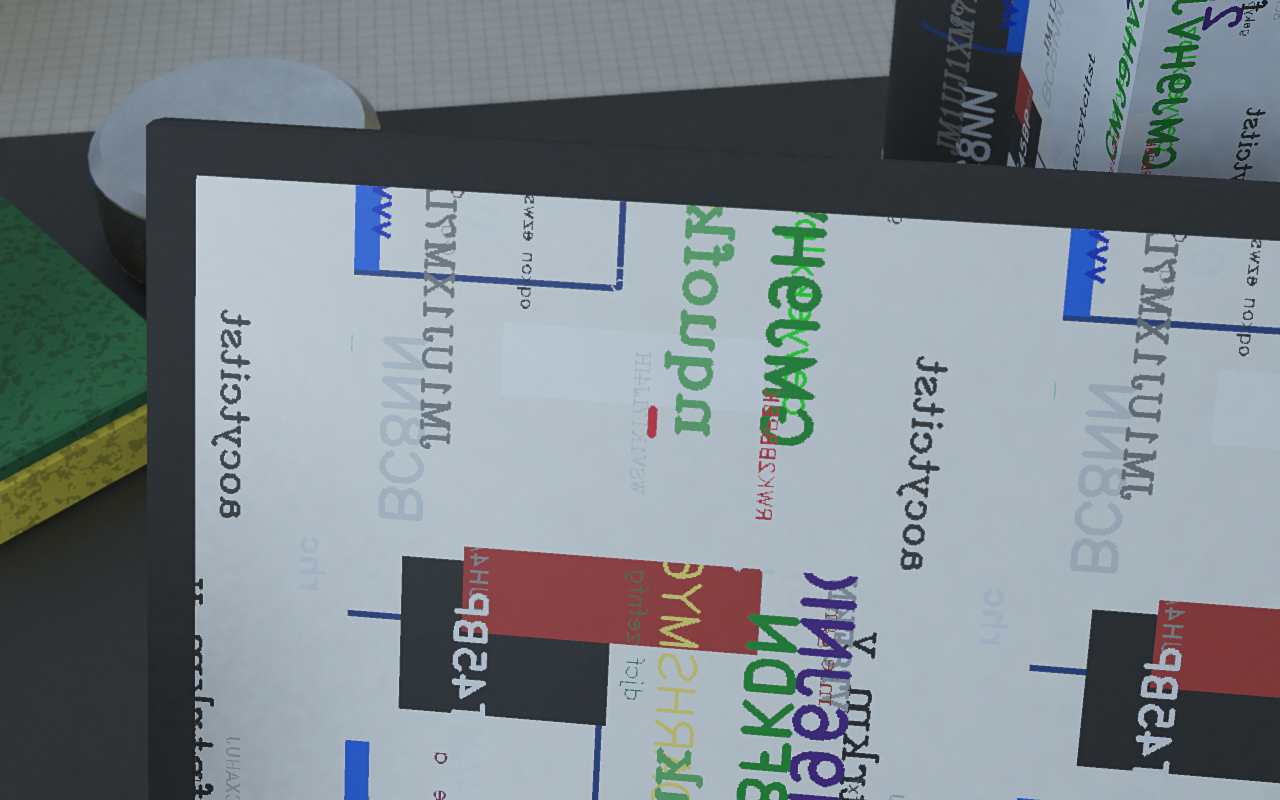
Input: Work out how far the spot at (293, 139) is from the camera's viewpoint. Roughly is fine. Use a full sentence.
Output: Along the camera's viewing axis, the spot at (293, 139) is 340 mm out.
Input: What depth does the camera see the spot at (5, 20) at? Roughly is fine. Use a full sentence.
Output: Seen from the camera, the spot at (5, 20) lies at a depth of 2005 mm.
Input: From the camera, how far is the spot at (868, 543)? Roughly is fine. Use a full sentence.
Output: From the lens, the spot at (868, 543) is about 344 mm away.
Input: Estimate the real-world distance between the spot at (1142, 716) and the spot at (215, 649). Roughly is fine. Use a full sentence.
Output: Taking depth into account, the spot at (1142, 716) and the spot at (215, 649) are 164 mm apart.
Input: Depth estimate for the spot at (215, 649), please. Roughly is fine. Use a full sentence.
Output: The z-distance from the camera to the spot at (215, 649) is 361 mm.
